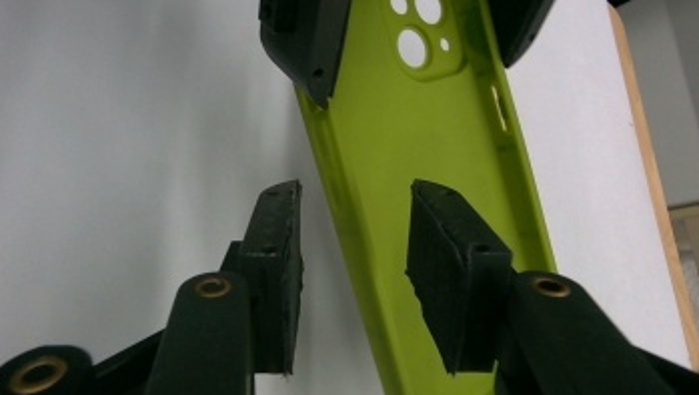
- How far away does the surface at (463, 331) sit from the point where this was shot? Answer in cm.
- 7.8 cm
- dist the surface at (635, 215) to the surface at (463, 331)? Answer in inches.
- 14.9 in
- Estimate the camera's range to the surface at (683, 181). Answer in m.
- 1.294 m
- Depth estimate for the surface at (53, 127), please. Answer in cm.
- 13.9 cm
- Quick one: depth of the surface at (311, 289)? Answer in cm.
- 18.1 cm
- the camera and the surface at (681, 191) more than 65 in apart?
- no
